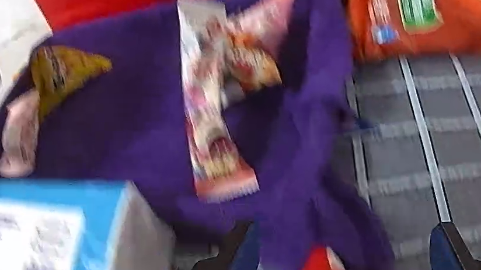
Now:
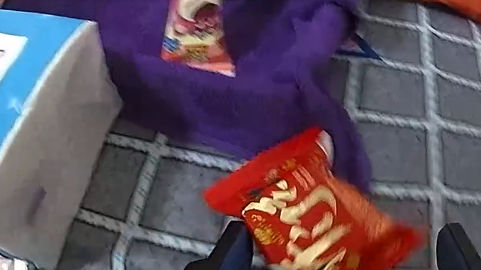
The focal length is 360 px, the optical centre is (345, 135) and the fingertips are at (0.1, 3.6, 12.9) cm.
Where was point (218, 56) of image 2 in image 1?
[240, 172]
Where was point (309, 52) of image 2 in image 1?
[312, 162]
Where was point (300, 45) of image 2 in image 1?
[304, 153]
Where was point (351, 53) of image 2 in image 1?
[351, 130]
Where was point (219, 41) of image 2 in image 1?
[236, 157]
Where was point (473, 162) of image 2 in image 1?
[477, 197]
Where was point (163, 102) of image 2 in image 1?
[208, 228]
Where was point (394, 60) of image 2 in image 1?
[389, 123]
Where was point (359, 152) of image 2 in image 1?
[377, 225]
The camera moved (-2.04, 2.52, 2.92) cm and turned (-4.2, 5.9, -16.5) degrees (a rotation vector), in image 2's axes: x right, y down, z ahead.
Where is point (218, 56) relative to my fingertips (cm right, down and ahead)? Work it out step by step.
Match in image 1: (240, 172)
Lens distortion: too large to triangulate
Estimated depth ≈ 16.7 cm
Right of the camera ≈ -6.3 cm
Down from the camera ≈ -3.9 cm
From the fingertips = (right, down, depth) - fingertips = (-6.3, -3.9, 16.7) - (0.1, 3.6, 12.9) = (-6.4, -7.5, 3.8) cm
Is that point where the fingertips would close? no
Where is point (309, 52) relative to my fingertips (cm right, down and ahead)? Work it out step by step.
Match in image 1: (312, 162)
Lens distortion: small
Corrected for the turn = (312, 162) rotated by (4.2, -5.9, 16.5) degrees = (272, 120)
Parallax in y = 120 - 52 = 68 px
Pixels from centre = 120 - 135 = -15 px
Depth = (focal length · move down - pixels from centre · move ahead) / parallax = (360 · 2.52 - (-15) · 2.92) / 68 = (907.2 - (-43.8)) / 68 = 951 / 68 = 14.0 cm
Right of the camera = (x - centre x) · depth / focal length = (309 - 345) · 14.0 / 360 = -1.4 cm
Down from the camera = (y - centre y) · depth / focal length = (52 - 135) · 14.0 / 360 = -3.2 cm
From the fingertips = (right, down, depth) - fingertips = (-1.4, -3.2, 14.0) - (0.1, 3.6, 12.9) = (-1.5, -6.8, 1.1) cm
Is that point where the fingertips would close? no
